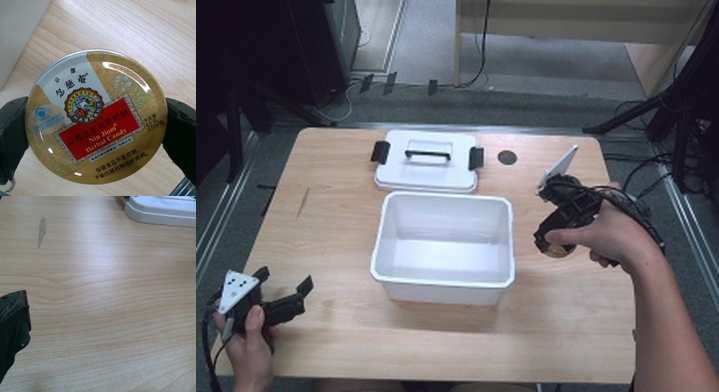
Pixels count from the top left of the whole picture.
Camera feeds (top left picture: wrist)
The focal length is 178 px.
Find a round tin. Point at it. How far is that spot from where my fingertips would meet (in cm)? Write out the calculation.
Where the fingertips would meet: at (92, 108), depth ≈ 11.2 cm
Round tin: at (96, 117), depth ≈ 8.1 cm
Forward = object depth - fingertip depth = 8.1 - 11.2 = -3.1 cm
Right of the fingertips ≈ -0.1 cm
Down from the fingertips ≈ 0.2 cm
Distance = √(forward² + right² + down²) = √((-3.1)² + (-0.1)² + 0.2²) = 3.1 cm
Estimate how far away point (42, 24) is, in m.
0.212
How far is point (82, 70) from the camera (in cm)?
7.6
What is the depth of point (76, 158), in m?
0.085
